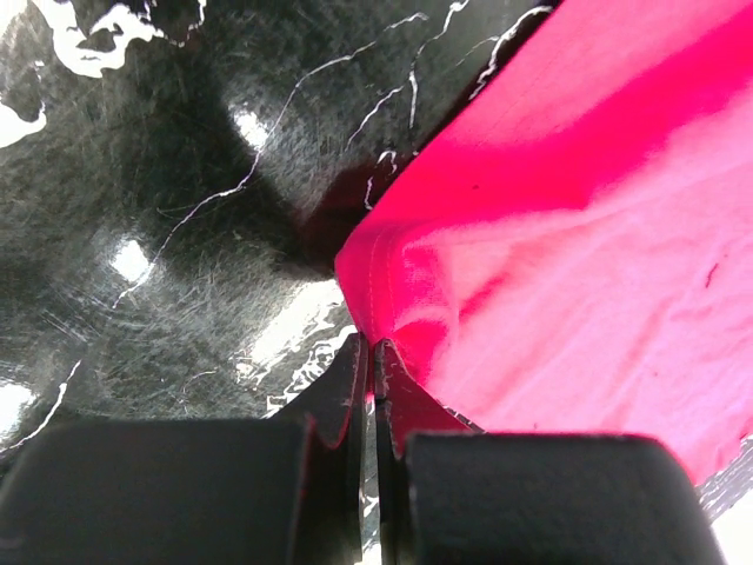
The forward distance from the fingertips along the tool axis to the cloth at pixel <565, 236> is 7.7cm.
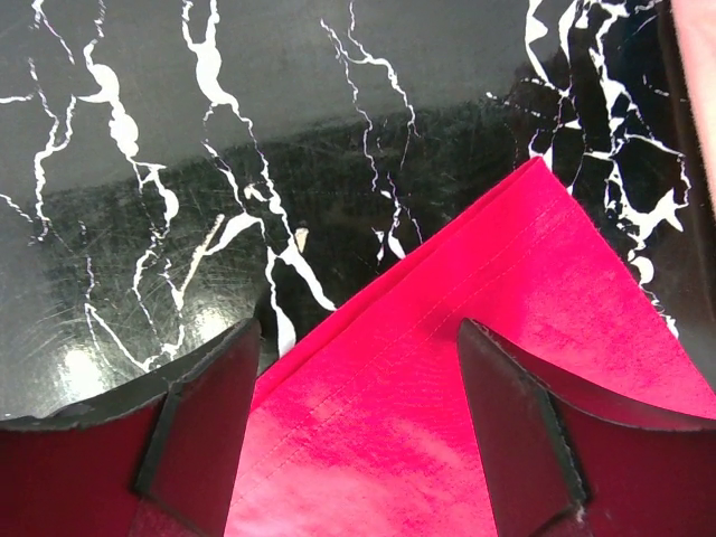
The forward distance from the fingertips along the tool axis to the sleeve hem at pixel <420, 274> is 1.3cm.
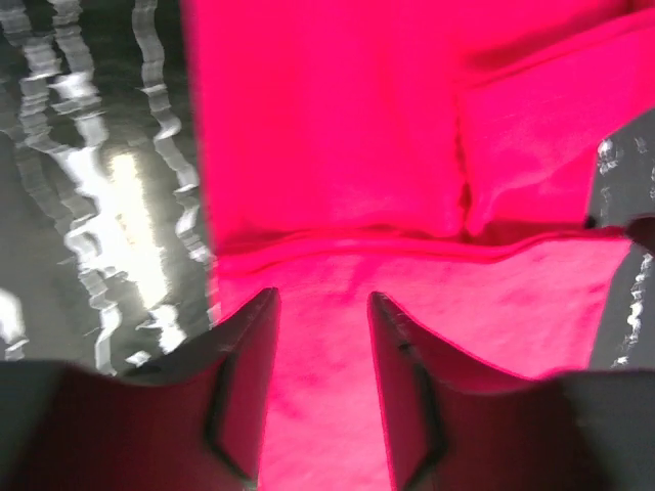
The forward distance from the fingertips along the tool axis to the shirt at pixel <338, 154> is 6.1cm.
